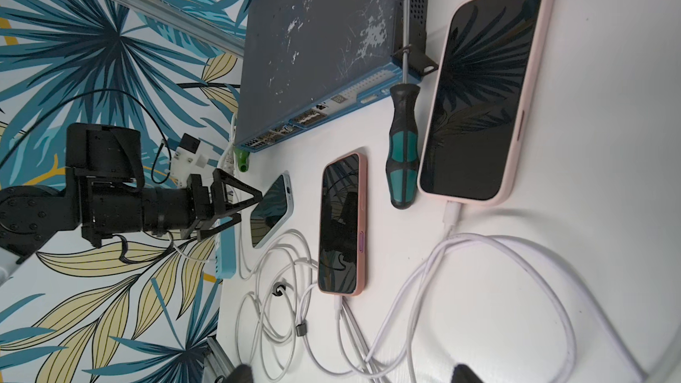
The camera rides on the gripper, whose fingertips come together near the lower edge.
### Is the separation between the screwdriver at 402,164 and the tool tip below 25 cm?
yes

